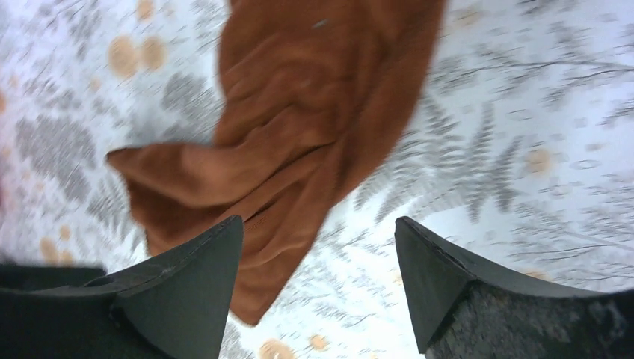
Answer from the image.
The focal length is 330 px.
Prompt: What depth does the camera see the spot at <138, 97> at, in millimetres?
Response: The camera is 311 mm from the spot at <138, 97>.

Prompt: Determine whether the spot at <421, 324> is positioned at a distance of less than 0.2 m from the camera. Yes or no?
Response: yes

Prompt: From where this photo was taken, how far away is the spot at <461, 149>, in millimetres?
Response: It's 209 mm away.

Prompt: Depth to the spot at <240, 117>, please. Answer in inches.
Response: The camera is 9.6 in from the spot at <240, 117>.

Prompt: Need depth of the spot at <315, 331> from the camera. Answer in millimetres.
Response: I'd say 286 mm.

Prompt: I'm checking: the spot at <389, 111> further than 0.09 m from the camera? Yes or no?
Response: yes

